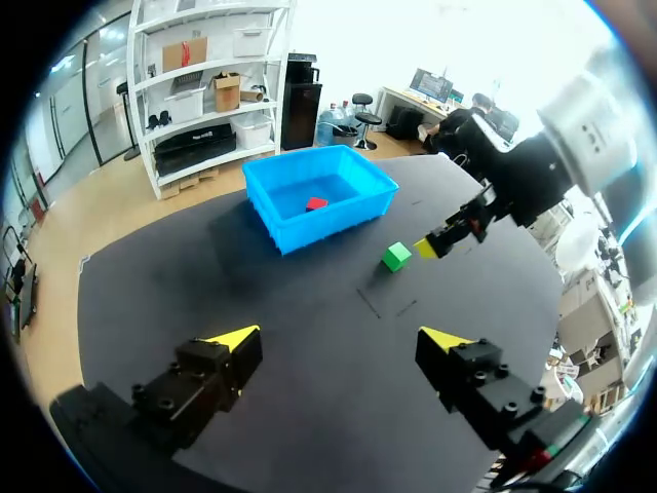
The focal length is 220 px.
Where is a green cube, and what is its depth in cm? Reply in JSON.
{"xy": [395, 257], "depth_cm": 31.5}
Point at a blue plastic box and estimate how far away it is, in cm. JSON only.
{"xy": [334, 174], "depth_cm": 46.2}
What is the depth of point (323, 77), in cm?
165.4
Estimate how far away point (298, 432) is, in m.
0.172
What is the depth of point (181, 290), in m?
0.245
